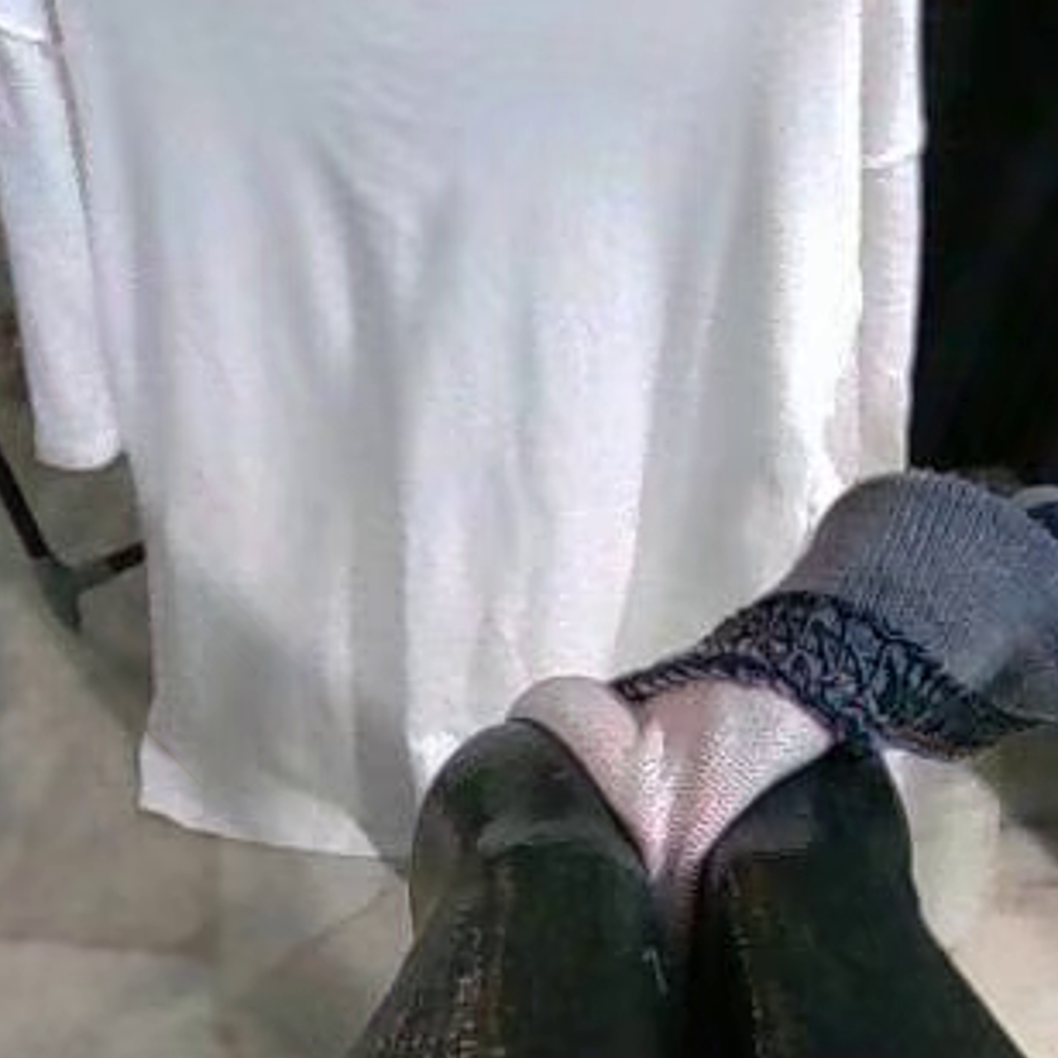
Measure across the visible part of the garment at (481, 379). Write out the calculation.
Real size: about 47.3 cm
Opposite edges: (32, 379), (908, 379)
Size in pixels = 908 - 32 = 876 px
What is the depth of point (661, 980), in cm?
6.9
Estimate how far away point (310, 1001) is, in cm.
93.7
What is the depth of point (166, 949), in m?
0.962
